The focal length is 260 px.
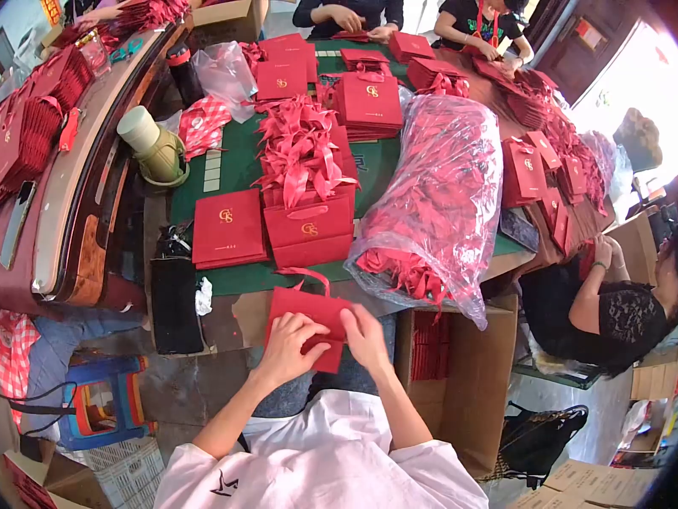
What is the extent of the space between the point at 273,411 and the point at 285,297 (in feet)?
0.791

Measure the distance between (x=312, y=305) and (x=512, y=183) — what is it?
1.855 ft

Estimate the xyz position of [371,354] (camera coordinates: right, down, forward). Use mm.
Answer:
(52, 154, 383)

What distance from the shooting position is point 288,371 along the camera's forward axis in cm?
37.4

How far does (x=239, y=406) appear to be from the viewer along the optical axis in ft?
1.110

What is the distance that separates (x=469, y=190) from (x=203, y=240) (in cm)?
52.9

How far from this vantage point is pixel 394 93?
1.820ft

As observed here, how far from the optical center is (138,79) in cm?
33.2

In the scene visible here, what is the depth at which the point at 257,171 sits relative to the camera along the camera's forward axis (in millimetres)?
543

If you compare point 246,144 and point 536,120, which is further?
point 536,120

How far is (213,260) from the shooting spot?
44.5 centimetres

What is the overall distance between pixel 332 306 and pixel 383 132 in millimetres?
426

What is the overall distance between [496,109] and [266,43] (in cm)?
85.7

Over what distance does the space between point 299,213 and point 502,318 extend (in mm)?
641

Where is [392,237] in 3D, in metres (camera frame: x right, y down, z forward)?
(0.086, -0.028, 0.418)

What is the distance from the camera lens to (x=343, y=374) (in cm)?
53.6

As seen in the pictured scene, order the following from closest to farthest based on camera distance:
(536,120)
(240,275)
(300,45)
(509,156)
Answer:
(240,275), (509,156), (300,45), (536,120)

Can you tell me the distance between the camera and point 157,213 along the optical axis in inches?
19.61

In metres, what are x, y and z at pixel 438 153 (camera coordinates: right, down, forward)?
(0.207, -0.205, 0.482)

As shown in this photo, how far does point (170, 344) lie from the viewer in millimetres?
419

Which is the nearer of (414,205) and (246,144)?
(414,205)

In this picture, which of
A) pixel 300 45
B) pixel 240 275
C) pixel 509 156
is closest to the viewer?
pixel 240 275
